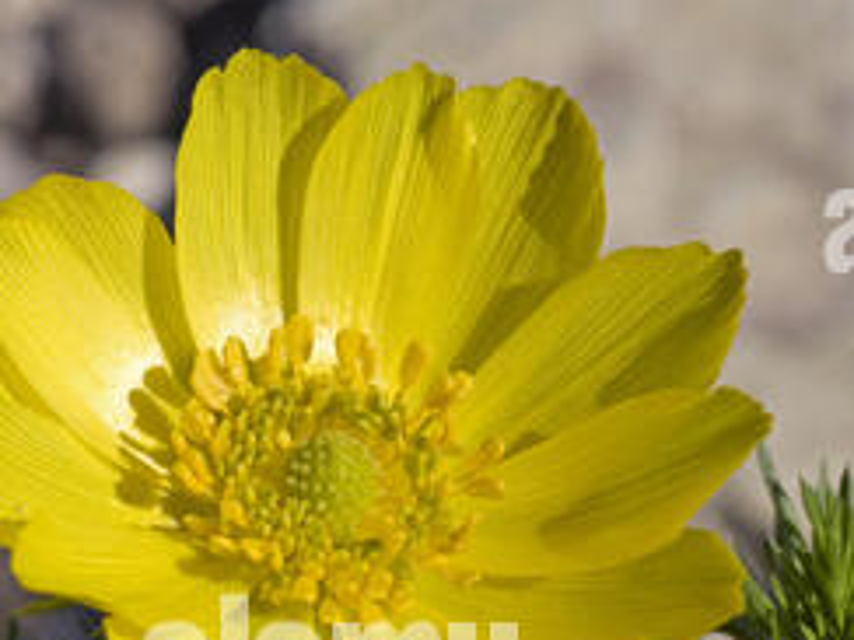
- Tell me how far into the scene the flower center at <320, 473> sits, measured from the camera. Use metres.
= 0.206
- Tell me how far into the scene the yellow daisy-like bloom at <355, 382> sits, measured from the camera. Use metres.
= 0.212
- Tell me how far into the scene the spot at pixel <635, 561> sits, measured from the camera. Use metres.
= 0.189
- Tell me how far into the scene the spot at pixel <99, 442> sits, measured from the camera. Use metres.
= 0.207
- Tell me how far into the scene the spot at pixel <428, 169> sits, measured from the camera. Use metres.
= 0.204
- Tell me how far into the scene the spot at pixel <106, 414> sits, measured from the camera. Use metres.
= 0.209
